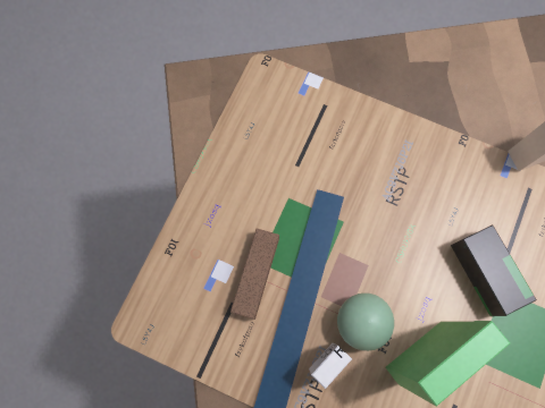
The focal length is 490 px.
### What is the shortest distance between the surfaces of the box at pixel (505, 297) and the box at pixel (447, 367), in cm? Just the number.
3

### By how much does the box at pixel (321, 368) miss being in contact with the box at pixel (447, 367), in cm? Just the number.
3

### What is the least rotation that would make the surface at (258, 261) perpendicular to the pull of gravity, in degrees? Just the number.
0

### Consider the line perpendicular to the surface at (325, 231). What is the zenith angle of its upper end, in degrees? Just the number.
0

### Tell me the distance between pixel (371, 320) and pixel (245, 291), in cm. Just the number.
10

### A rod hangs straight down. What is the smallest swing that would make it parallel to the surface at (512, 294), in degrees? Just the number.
90

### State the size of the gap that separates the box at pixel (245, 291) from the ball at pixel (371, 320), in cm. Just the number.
6

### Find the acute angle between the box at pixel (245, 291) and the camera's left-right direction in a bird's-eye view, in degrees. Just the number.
73

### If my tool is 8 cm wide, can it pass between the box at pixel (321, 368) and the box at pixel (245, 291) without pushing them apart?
no

